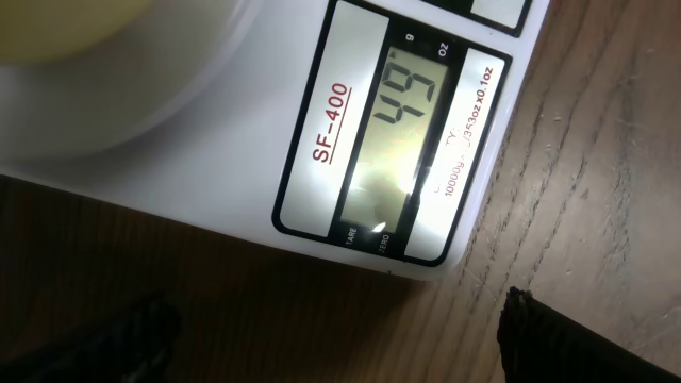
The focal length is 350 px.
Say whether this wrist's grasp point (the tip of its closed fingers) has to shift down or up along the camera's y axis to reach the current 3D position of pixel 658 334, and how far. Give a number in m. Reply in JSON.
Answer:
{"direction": "down", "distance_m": 0.021}

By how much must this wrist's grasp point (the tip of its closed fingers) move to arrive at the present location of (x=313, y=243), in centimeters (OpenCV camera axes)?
(-0.8, -1.9, 0.8)

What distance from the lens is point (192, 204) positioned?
0.099 metres

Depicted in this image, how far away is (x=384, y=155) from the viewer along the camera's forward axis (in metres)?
0.102

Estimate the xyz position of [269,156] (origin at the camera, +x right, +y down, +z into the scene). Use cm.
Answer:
(-2.0, -1.0, 9.8)

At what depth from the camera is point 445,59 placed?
100mm

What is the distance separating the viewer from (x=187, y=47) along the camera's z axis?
82 millimetres

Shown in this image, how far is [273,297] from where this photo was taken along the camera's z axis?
0.127 meters

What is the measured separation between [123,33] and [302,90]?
0.043m

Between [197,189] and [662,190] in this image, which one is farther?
[662,190]

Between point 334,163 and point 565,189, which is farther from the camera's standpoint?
point 565,189

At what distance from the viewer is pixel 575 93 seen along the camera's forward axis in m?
0.119

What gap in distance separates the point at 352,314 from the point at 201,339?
0.057 metres

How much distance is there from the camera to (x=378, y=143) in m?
0.101

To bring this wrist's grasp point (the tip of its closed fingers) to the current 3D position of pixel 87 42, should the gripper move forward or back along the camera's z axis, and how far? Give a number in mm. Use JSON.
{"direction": "back", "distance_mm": 20}

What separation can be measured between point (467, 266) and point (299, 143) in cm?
7.7

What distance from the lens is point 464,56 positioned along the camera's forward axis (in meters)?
0.100

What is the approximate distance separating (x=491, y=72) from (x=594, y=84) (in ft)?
0.153

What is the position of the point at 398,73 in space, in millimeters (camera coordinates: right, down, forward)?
(16, -34, 99)

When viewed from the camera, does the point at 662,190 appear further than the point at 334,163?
Yes

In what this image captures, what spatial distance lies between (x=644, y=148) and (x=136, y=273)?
189 millimetres

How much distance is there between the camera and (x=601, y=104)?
0.120m

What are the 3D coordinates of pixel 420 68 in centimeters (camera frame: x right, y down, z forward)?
(2.3, -3.6, 9.9)

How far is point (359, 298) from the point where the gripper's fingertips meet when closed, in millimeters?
34
